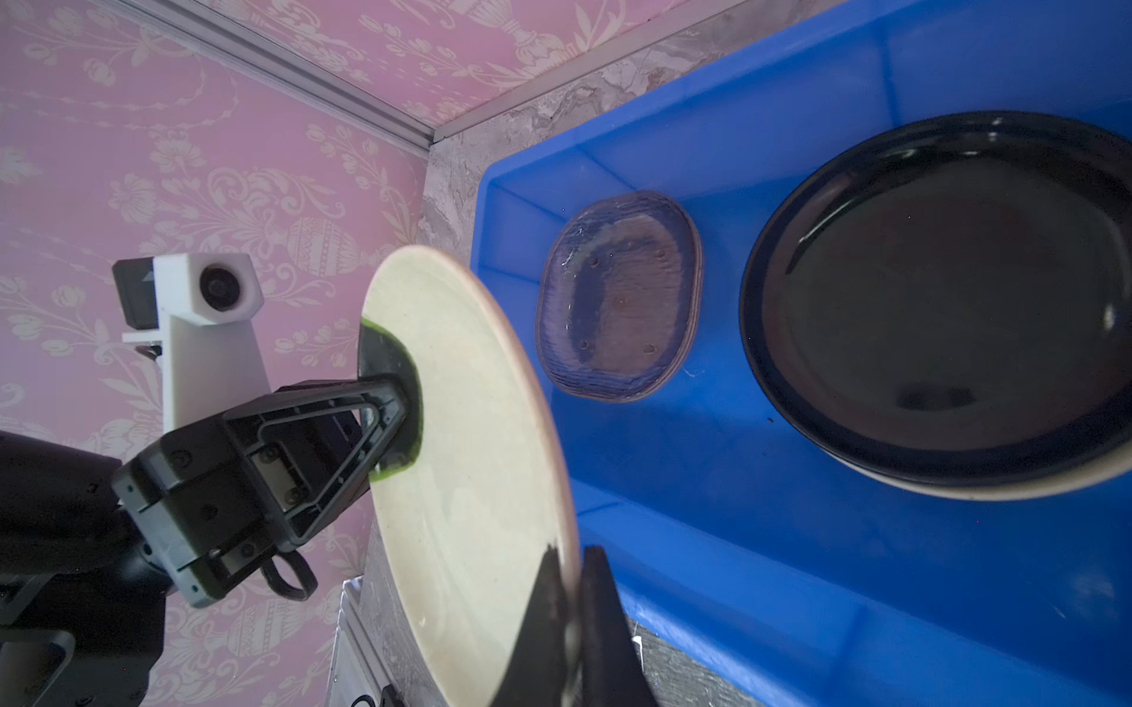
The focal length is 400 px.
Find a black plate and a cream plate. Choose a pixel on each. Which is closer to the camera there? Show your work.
Black plate: at (937, 296), depth ≈ 18.0 cm
Cream plate: at (473, 511), depth ≈ 14.6 cm
Comparison: 14.6 < 18.0
Closer to the camera: cream plate
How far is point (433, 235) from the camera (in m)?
0.585
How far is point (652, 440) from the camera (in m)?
0.290
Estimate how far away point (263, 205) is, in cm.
54.9
